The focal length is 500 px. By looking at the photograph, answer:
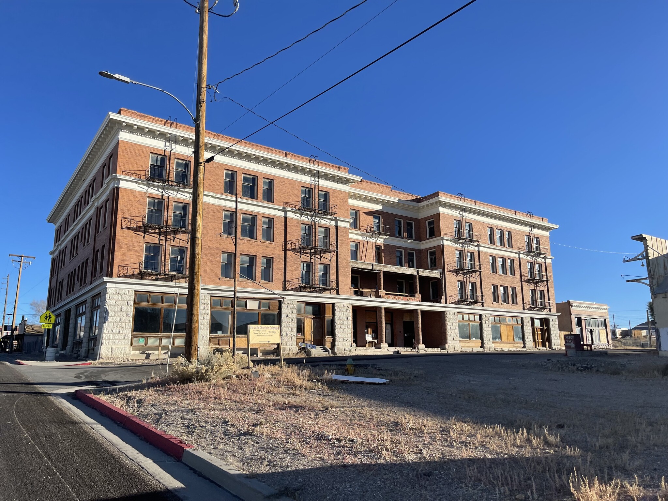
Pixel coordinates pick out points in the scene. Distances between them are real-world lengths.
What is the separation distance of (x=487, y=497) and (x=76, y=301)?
133 feet

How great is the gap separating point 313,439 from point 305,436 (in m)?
0.24

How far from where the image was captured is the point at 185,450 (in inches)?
293

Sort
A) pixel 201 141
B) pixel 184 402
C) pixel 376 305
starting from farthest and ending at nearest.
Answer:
1. pixel 376 305
2. pixel 201 141
3. pixel 184 402

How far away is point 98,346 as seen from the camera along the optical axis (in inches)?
1209

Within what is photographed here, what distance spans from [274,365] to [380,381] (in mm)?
5655

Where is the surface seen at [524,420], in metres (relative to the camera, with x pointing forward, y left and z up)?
(9.05, -3.48, -3.11)

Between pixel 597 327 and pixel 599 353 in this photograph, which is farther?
pixel 597 327

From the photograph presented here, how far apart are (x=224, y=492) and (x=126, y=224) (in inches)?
1157

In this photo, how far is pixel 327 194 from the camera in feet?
141

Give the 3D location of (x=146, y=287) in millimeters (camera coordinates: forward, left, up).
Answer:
(32375, 12266, -2398)

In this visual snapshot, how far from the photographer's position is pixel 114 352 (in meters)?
30.5

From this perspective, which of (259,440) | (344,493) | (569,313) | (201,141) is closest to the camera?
(344,493)

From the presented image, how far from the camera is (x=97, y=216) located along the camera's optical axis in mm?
37219

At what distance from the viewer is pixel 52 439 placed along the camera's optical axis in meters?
8.52

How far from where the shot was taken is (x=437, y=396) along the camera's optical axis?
12.6 metres

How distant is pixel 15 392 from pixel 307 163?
1182 inches

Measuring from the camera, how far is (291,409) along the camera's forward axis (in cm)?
1035

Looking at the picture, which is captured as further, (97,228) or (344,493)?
(97,228)

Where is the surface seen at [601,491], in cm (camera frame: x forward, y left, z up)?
(489, -264, -237)

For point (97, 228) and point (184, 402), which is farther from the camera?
point (97, 228)

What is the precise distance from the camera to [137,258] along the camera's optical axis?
32562mm

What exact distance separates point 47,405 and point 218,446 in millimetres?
7074
